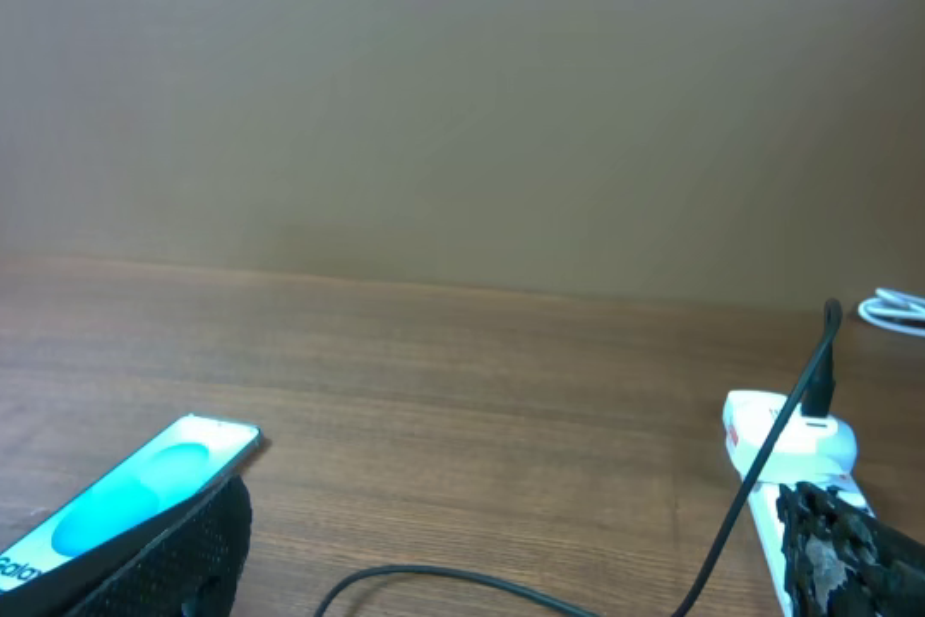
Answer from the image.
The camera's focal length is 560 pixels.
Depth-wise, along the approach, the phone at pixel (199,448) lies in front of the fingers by 22.1 centimeters.
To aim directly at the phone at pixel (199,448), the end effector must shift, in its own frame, down.
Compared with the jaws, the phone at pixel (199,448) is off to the left.
